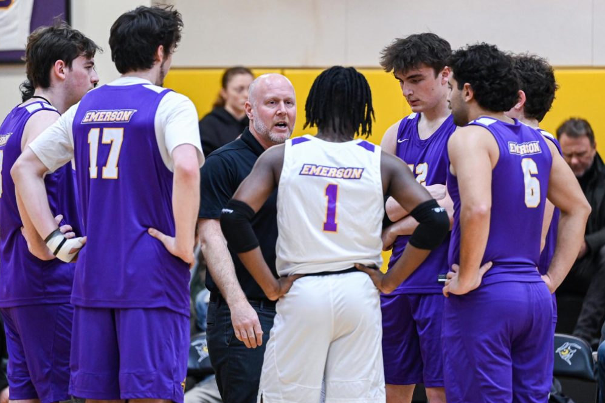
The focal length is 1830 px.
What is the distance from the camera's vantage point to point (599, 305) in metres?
13.4

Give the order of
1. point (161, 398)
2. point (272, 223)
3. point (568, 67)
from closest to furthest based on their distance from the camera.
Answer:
point (161, 398) → point (272, 223) → point (568, 67)

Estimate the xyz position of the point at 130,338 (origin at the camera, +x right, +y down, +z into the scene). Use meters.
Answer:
(-0.63, 0.51, 6.73)

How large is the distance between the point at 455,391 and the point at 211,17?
10.1 metres

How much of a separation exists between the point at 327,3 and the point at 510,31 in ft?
5.58

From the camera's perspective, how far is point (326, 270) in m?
6.83

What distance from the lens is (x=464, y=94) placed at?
305 inches

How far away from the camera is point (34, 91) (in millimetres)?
8803

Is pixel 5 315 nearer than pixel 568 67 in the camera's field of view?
Yes

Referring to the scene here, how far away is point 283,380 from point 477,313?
37.0 inches

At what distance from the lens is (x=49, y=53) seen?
8334mm

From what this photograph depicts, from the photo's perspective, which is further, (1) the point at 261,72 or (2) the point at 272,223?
(1) the point at 261,72

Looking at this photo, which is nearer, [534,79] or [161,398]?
[161,398]

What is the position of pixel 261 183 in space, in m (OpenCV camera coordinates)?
(-0.16, -0.07, 6.89)

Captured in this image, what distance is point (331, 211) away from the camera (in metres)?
6.77

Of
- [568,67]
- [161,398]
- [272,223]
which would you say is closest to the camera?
[161,398]

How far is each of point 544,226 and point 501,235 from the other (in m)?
1.15

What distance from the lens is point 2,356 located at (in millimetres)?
12109

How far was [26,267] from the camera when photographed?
7.96 m

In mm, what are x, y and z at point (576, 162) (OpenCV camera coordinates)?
(2138, -302, 14278)

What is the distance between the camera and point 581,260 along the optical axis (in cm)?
1393

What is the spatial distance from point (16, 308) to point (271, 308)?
1112 mm

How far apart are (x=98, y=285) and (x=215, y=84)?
9.86 metres
